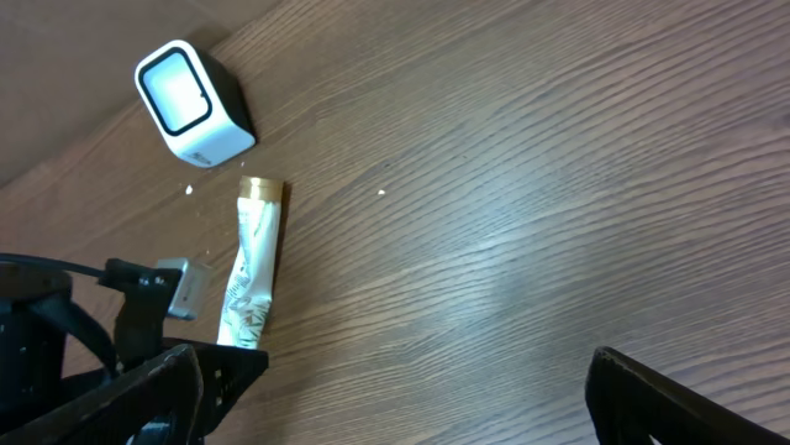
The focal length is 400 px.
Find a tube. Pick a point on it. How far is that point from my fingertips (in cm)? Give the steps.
Where the fingertips would meet: at (390, 367), depth ≈ 9.5 cm
Tube: at (251, 278), depth ≈ 45.5 cm
Forward = object depth − fingertip depth = 45.5 − 9.5 = 36.0 cm
Right of the fingertips ≈ -15.9 cm
Down from the fingertips ≈ 3.1 cm
Straight-line distance = √(forward² + right² + down²) = √(36.0² + (-15.9)² + 3.1²) = 39.5 cm
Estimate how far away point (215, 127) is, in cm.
45.2
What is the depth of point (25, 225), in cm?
63.8
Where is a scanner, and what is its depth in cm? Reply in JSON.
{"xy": [191, 105], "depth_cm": 45.2}
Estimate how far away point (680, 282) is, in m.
0.347
